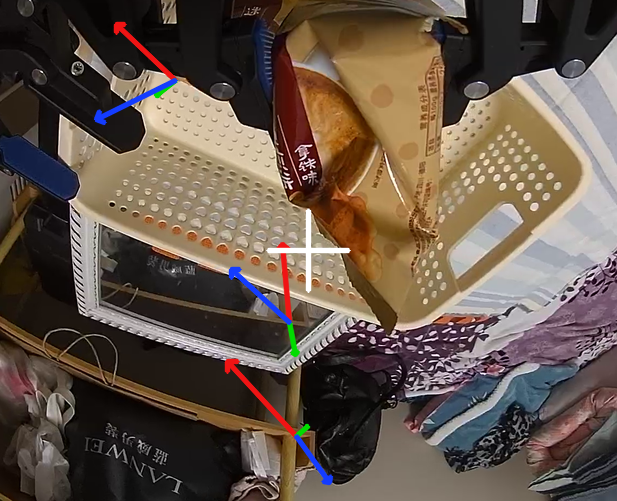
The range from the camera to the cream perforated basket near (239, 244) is 23.1 centimeters.
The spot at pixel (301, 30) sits 6.2 centimeters from the camera.
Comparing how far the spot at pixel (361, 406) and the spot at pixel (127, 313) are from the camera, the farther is the spot at pixel (361, 406).
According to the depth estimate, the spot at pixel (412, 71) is 5.9 centimeters from the camera.
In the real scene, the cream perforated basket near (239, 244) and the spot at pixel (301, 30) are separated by 18.0 centimeters, point to point.
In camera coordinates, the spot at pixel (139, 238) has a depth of 19.7 centimeters.
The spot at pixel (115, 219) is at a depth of 19.1 centimeters.
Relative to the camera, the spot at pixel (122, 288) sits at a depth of 44.3 centimeters.
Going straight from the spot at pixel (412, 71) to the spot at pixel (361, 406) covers 81.7 centimeters.
